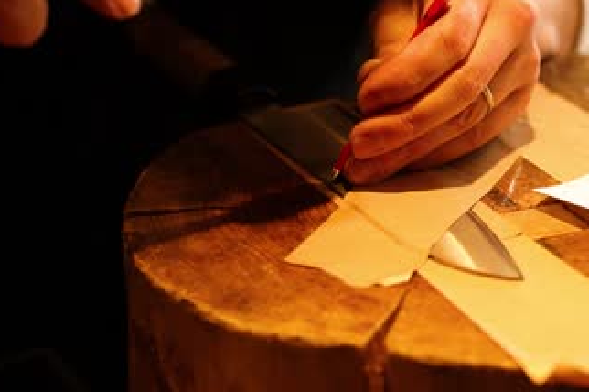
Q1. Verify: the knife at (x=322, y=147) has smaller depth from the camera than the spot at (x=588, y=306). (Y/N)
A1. N

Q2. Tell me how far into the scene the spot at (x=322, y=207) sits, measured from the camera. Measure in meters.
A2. approximately 0.737 meters

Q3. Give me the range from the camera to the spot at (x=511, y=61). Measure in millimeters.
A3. approximately 759 millimeters

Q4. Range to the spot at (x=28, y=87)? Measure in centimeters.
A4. approximately 96.9 centimeters

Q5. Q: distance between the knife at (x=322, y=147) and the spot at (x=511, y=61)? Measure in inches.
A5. approximately 4.5 inches

